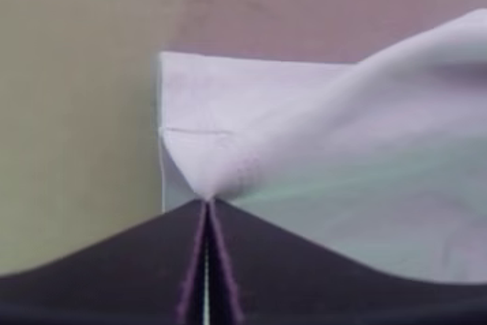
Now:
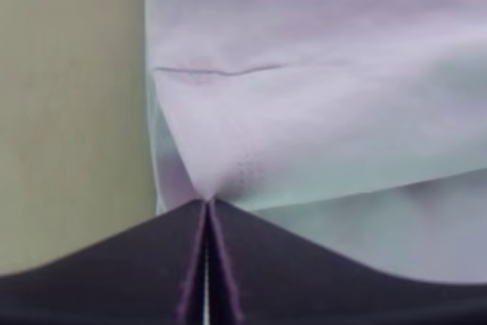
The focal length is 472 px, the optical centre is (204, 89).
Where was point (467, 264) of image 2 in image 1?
out of view
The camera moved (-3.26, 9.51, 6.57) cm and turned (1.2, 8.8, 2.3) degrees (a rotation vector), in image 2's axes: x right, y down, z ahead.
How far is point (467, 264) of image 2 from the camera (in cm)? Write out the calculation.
Match in image 1: out of view, so can't triangulate
Depth ≈ 20.4 cm
